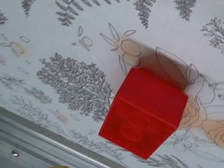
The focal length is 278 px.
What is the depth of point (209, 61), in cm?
12.1
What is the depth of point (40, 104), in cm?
21.7
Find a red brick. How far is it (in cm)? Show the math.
Position in the image: (143, 111)
Endpoints: (114, 97), (175, 130)
Size in the image = sqrt((175 - 114)^2 + (130 - 97)^2) = 69 px
Physical size: about 3.1 cm
Depth = focal length * physical size / size in the image = 278 * 3.1 / 69 = 12.5 cm
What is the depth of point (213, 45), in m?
0.115
